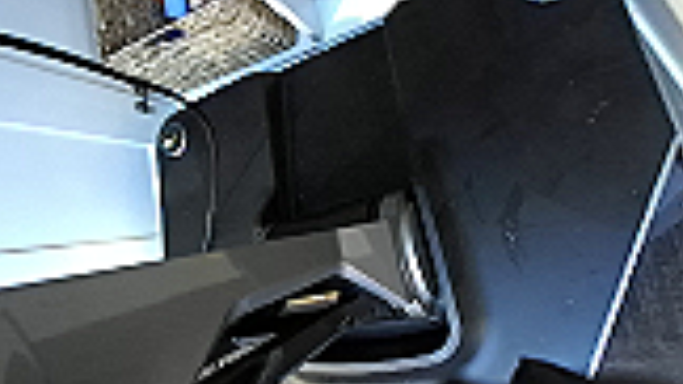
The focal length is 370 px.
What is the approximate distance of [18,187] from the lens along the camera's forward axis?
21.51 inches

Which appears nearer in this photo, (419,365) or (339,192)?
(419,365)

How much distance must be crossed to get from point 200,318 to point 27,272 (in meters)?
0.575

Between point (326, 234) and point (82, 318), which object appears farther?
point (326, 234)

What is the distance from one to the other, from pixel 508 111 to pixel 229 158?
377mm

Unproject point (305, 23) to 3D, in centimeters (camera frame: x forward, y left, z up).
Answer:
(64.8, 6.3, 29.6)

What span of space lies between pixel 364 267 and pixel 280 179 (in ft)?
0.887

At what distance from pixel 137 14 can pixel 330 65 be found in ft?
1.669

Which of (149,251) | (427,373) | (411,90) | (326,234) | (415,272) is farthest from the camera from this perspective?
(149,251)

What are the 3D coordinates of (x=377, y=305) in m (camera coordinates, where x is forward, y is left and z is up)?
(0.293, -0.029, -0.091)

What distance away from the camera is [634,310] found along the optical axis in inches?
22.96

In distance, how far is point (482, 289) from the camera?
1.217 feet

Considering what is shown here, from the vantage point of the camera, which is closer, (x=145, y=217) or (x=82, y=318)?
(x=82, y=318)

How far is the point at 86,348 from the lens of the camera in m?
0.103

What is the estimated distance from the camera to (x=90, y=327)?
10.6 cm

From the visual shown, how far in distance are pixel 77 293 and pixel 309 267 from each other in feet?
0.417

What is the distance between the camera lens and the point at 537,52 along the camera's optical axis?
38.5 cm

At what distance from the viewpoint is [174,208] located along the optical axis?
0.582m

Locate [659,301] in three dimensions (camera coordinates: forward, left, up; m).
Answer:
(0.569, -0.492, -0.170)

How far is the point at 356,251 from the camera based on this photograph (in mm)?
268

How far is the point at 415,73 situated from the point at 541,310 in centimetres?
28.7

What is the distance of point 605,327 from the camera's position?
323 mm

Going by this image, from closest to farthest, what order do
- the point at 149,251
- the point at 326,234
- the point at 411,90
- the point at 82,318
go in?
the point at 82,318
the point at 326,234
the point at 411,90
the point at 149,251
